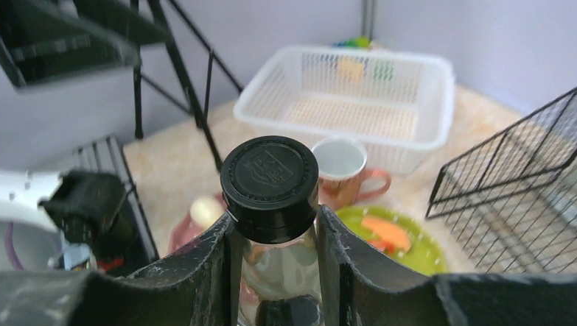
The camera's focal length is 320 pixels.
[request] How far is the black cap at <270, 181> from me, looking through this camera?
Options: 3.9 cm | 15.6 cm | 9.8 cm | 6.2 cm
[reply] 9.8 cm
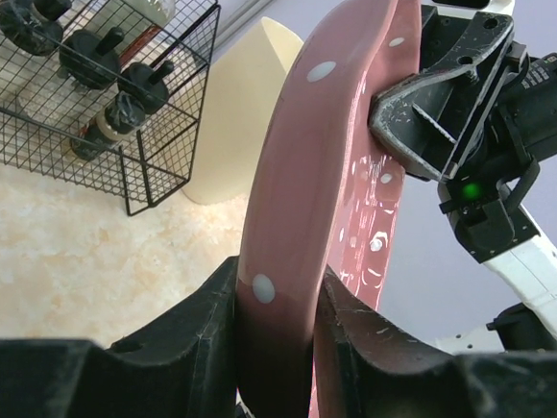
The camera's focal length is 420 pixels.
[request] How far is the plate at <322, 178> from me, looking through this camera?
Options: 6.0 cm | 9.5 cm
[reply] 9.5 cm
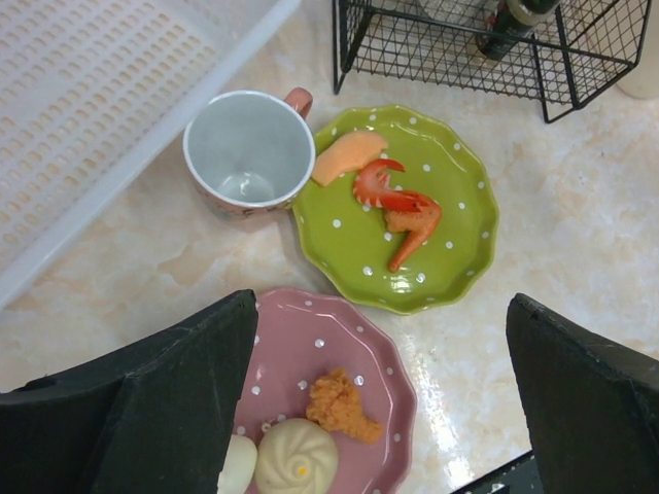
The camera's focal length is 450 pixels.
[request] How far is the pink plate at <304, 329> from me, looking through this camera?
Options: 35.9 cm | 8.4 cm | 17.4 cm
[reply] 35.9 cm
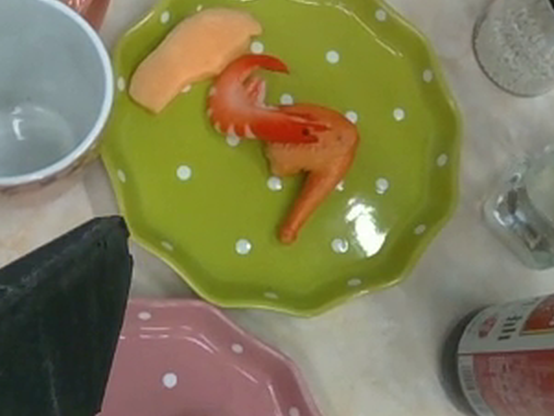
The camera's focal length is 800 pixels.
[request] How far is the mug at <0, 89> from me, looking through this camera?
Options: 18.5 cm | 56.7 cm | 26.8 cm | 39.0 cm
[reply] 39.0 cm
